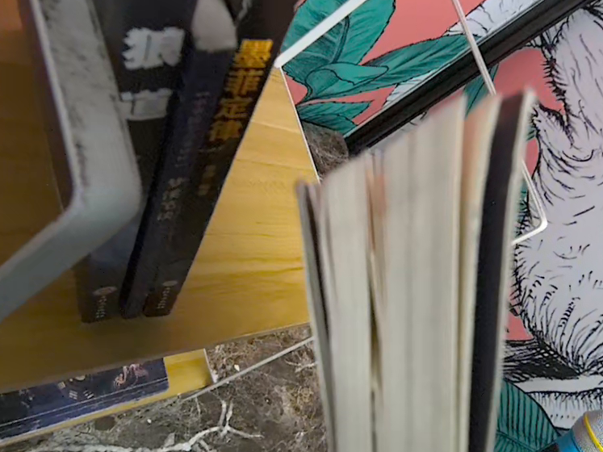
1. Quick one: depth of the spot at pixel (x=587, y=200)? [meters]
About 0.747 m from the camera.
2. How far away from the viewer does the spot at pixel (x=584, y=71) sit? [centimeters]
Estimated at 75.9 cm.
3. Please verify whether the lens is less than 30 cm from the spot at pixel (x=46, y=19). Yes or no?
yes
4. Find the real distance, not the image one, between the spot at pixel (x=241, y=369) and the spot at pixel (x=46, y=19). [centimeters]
The distance is about 50.8 cm.
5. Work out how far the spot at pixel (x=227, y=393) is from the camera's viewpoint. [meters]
The depth is 0.561 m.
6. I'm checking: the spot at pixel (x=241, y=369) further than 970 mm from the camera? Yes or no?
no
